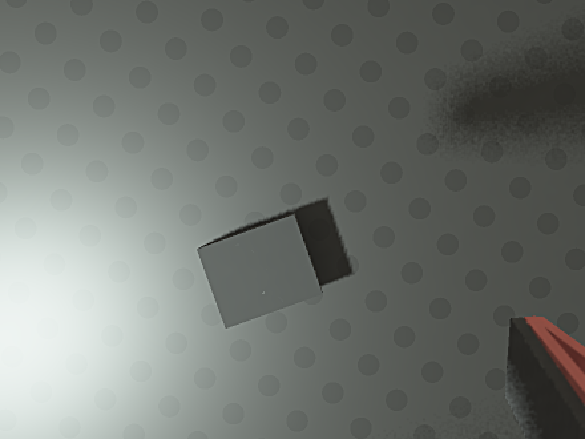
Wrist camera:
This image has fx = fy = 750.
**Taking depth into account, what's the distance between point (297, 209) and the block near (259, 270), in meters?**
Straight line: 0.032 m.

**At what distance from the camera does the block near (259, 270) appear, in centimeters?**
About 26.6 cm from the camera.

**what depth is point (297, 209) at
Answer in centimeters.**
Point (297, 209) sits about 28.6 cm away.

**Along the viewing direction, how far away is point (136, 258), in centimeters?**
Approximately 28.8 cm.

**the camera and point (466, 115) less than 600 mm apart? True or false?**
True.

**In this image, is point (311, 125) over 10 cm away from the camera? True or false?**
True.

